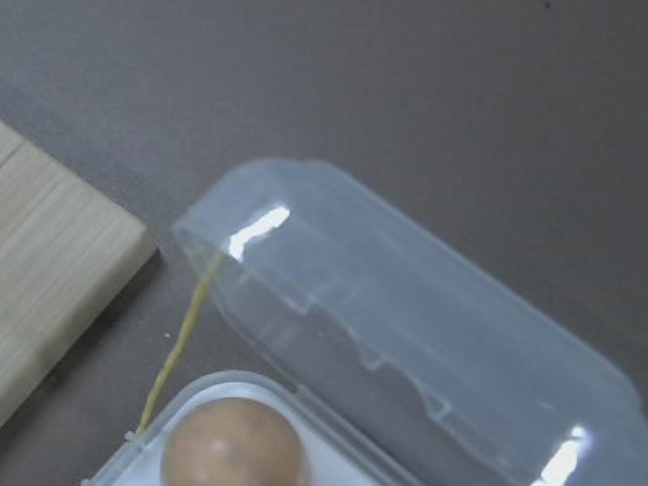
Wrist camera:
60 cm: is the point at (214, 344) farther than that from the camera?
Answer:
no
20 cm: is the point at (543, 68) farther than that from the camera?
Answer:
yes
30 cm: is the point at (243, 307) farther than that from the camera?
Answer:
no
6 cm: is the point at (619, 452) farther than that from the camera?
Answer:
yes
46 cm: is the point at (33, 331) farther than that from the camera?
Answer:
no
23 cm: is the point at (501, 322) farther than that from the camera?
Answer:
no
